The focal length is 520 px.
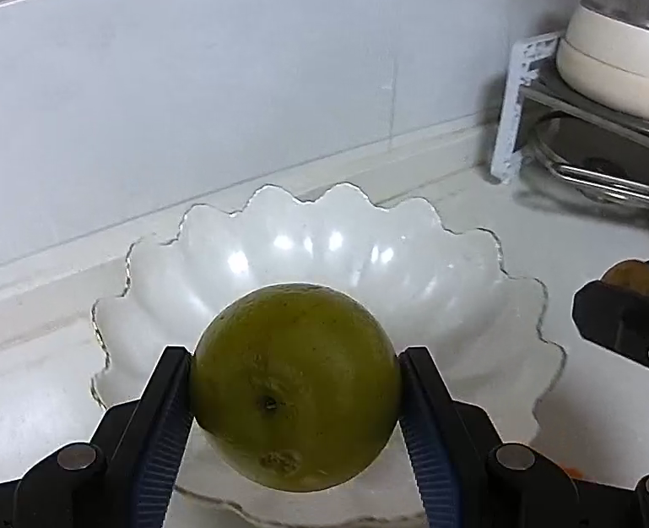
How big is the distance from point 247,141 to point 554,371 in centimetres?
29.3

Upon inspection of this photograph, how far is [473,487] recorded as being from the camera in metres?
0.07

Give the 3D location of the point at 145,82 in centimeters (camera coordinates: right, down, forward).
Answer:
(-12.6, -12.8, 33.6)

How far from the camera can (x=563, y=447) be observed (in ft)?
1.00

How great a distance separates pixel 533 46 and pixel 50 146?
0.46 m

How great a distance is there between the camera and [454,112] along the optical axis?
55.7 cm

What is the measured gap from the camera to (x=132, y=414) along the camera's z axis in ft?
0.30

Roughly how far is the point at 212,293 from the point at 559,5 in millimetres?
566

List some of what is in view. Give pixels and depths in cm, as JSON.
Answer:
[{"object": "white scalloped bowl", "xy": [386, 244], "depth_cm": 41.0}, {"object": "big green citrus fruit", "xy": [297, 385], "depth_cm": 9.9}]

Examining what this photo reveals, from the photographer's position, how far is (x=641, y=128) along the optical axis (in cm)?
40.5

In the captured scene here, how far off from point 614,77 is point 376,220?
0.886 ft

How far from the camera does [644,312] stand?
12.3 cm

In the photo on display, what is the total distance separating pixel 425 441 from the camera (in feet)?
0.31

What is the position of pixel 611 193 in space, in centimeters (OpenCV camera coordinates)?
(29.0, -6.5, 46.3)

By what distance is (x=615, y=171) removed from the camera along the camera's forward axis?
545 mm

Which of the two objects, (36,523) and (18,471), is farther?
(18,471)

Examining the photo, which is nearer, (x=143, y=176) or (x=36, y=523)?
(x=36, y=523)

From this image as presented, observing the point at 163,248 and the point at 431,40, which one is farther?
the point at 431,40
